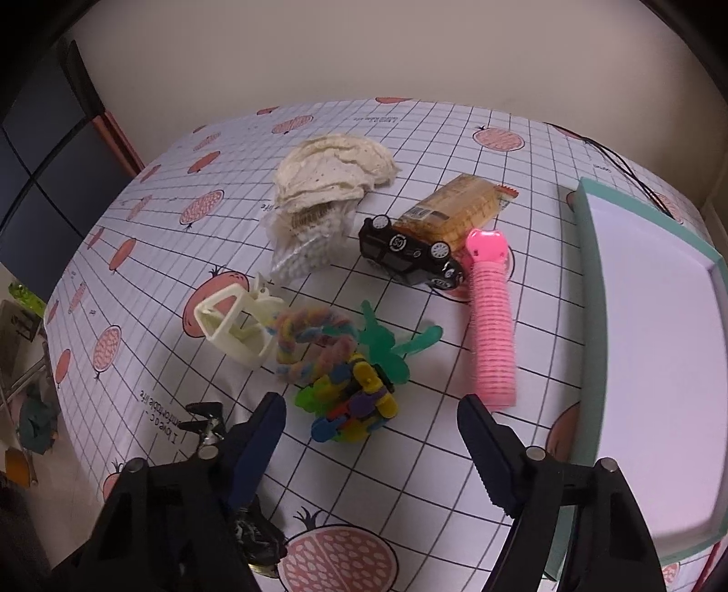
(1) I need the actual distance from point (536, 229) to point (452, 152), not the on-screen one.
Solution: Looks like 132 mm.
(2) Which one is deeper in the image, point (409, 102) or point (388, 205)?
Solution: I'd go with point (409, 102).
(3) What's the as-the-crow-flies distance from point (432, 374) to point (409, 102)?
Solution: Estimated: 419 mm.
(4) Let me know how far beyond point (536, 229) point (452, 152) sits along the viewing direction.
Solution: About 64 mm further away.
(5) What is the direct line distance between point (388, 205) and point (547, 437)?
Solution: 206 mm
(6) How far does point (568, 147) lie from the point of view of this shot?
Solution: It's about 242 mm away.
